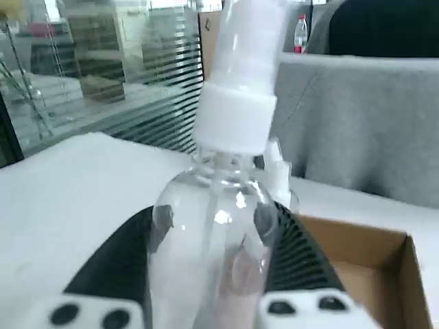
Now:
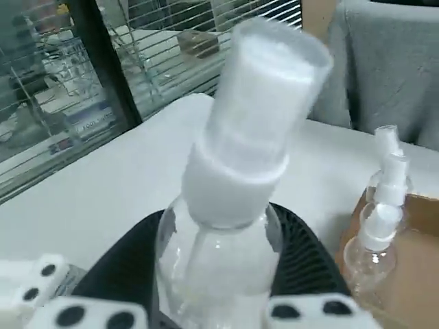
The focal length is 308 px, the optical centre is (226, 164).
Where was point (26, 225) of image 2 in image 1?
out of view
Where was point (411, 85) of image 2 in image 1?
[296, 122]
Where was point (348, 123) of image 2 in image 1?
hidden
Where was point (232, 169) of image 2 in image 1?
moved
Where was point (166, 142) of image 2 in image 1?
[52, 184]
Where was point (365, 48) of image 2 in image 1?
hidden
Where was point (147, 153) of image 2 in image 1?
[26, 197]
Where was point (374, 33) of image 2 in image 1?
hidden
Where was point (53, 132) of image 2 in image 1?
out of view
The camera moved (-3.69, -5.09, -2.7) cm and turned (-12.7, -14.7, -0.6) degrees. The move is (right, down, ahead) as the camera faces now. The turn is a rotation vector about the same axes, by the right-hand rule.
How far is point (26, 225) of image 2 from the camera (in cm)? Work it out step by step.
In image 1: out of view, so can't triangulate
Estimated depth ≈ 53.1 cm
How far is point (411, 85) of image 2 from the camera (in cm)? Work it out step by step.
In image 1: (296, 122)
Lens distortion: small
Corrected for the turn = (296, 122) rotated by (12.7, 14.7, 0.6) degrees = (395, 42)
Shift in y = 42 - 85 = -43 px
Pixels from centre = 42 - 164 = -122 px
Depth = (focal length · move down - pixels from centre · move ahead) / shift = (308 · (-5.09) - (-122) · (-2.7)) / (-43) = (-1567.72 - 329.4) / (-43) = -1897.12 / (-43) = 44.1 cm
